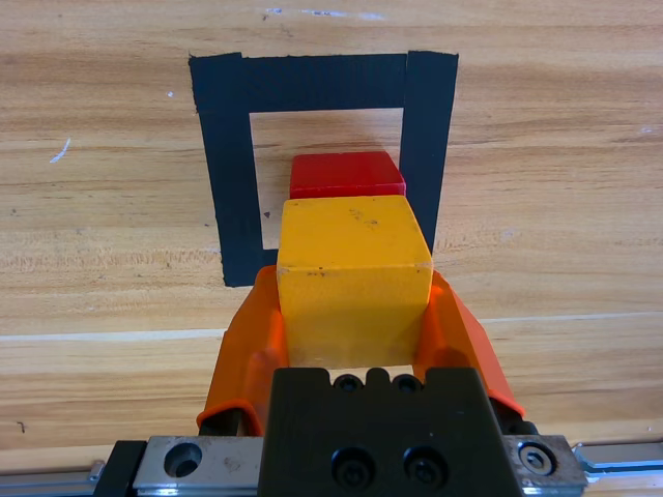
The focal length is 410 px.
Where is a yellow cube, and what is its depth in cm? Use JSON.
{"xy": [354, 271], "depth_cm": 11.0}
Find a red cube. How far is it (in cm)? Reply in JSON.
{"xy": [346, 176], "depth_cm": 14.7}
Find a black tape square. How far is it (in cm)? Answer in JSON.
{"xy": [234, 166], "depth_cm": 17.2}
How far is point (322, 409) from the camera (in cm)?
7.4
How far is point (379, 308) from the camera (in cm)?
11.7
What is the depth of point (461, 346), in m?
0.10
